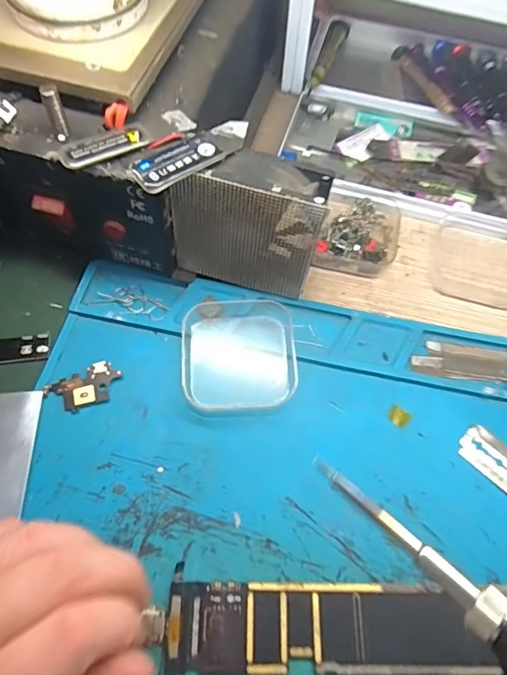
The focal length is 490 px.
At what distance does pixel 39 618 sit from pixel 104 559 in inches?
1.15

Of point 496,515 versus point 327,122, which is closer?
point 496,515

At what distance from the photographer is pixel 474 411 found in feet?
0.906

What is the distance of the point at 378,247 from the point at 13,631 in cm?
28.7

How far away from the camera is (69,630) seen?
158 mm

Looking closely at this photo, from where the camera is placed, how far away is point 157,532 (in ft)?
0.788

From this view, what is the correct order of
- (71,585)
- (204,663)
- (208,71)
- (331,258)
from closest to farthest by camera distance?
(71,585) → (204,663) → (208,71) → (331,258)

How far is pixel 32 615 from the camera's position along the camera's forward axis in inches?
6.28

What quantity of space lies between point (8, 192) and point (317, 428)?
21.4 cm

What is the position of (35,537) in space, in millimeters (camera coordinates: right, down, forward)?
(-80, 73, 178)

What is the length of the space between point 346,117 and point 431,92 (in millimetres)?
67

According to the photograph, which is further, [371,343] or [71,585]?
[371,343]

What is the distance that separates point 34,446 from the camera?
255mm

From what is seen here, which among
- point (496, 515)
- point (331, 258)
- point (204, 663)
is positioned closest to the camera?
point (204, 663)

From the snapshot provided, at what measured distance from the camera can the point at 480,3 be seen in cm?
33.2

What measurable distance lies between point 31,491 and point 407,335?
0.737ft

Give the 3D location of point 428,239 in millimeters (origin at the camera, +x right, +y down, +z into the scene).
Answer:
(123, -69, 343)

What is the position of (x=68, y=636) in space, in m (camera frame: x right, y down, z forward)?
(-0.059, 0.096, 0.157)

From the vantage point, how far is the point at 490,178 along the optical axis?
1.205 ft

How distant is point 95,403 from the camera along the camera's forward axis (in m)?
0.269

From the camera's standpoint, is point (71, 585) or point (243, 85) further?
point (243, 85)

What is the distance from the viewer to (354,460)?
26.1 centimetres

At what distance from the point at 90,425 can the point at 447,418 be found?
19.8 centimetres
